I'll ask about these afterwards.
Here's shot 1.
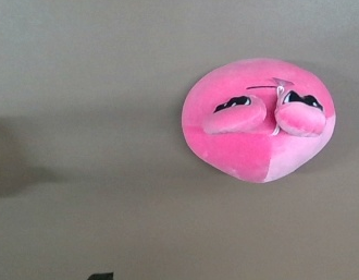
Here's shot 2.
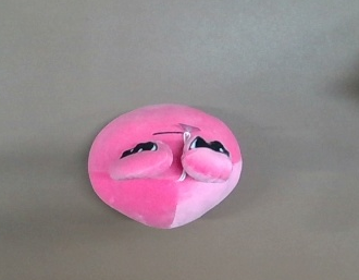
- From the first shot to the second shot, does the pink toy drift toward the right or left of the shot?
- Left
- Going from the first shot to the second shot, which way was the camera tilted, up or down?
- Up
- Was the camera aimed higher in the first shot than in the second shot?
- No
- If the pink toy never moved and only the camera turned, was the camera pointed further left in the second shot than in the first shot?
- No
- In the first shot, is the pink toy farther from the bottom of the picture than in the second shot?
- Yes
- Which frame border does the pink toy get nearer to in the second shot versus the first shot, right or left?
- Left
